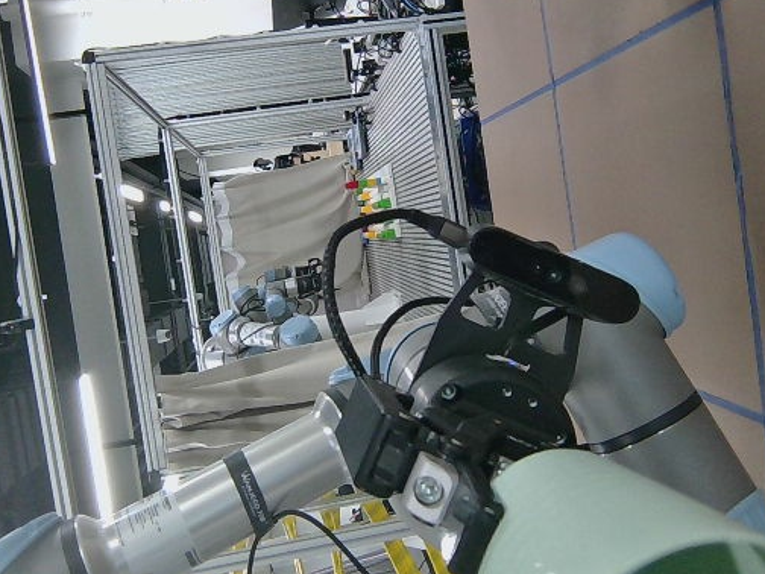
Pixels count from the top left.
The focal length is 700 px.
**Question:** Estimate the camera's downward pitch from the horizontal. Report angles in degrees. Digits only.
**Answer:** 6

